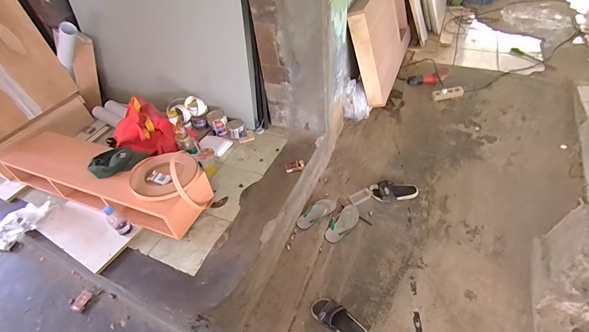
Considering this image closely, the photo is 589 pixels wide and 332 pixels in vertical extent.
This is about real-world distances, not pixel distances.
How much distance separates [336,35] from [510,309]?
1.470m

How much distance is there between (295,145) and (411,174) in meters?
0.739

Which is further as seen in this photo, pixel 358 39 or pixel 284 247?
pixel 358 39

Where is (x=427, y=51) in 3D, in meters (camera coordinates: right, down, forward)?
(1.113, -0.956, 2.457)

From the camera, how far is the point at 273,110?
1.688 m

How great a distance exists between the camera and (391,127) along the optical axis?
2001 mm

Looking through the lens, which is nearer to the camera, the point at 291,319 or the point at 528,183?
the point at 291,319

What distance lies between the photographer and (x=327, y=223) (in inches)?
62.60

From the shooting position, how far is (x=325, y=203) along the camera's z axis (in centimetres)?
164.2

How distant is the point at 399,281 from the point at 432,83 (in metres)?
1.466

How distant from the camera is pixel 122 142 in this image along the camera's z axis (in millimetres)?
1471

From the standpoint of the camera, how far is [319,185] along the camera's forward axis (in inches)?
69.38

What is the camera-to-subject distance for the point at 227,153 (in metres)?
1.590

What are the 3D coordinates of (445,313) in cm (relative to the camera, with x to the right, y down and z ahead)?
(66.0, 64.6, 128.3)

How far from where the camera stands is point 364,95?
6.269 feet

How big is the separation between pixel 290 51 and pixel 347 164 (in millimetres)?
777

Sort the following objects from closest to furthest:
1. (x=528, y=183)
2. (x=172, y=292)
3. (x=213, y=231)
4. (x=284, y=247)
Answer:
(x=172, y=292), (x=213, y=231), (x=284, y=247), (x=528, y=183)

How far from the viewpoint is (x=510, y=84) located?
6.731 ft

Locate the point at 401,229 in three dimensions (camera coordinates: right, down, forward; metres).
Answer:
(0.573, 0.338, 1.565)

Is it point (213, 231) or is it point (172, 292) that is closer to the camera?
point (172, 292)

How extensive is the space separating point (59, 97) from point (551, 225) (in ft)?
10.066

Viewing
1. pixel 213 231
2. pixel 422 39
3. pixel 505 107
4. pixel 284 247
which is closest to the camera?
pixel 213 231

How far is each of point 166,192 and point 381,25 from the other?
154.9 centimetres
